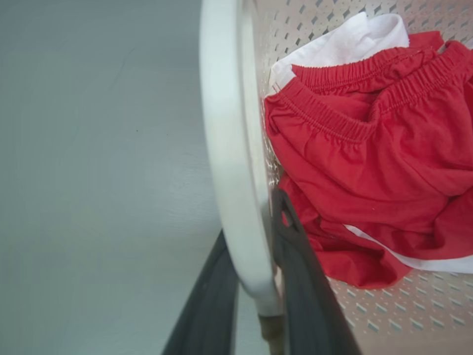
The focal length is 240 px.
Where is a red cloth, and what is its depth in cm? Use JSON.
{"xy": [413, 162], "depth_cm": 16.9}
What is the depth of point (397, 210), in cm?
18.8
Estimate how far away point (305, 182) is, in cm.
17.9
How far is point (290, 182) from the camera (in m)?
0.182
